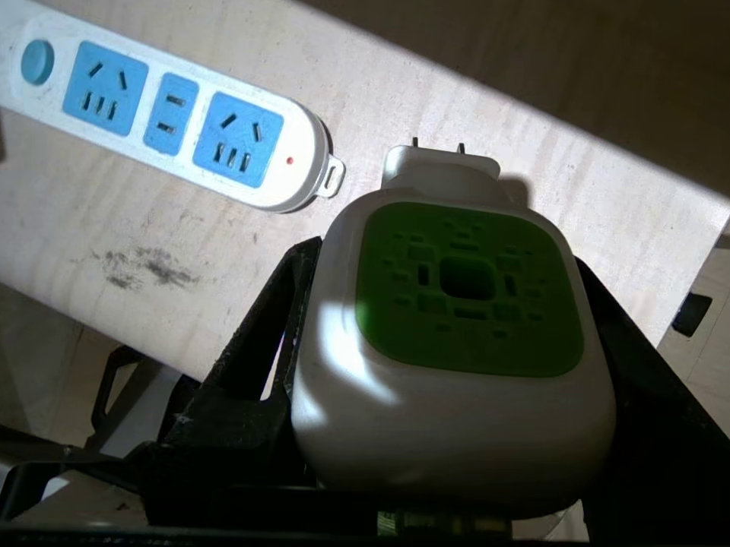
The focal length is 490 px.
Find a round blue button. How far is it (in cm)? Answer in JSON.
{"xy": [37, 61], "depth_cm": 22.0}
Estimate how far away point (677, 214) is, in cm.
23.0
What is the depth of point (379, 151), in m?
0.238
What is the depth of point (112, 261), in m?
0.259
